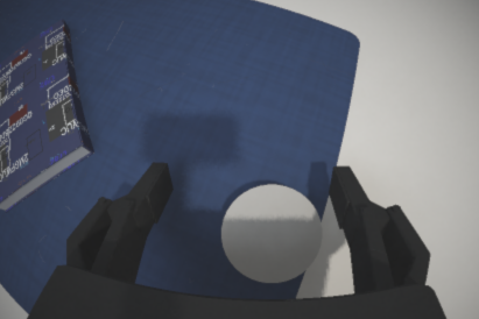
Judging by eye, the cylinder at pixel (272,233) is 13.5 cm from the camera.
Judging by eye, the book at pixel (34,118) is 14.8 cm from the camera.
Judging by eye, the spot at (236,28) is 22.7 cm from the camera.
Judging by eye, the spot at (183,150) is 17.2 cm from the camera.
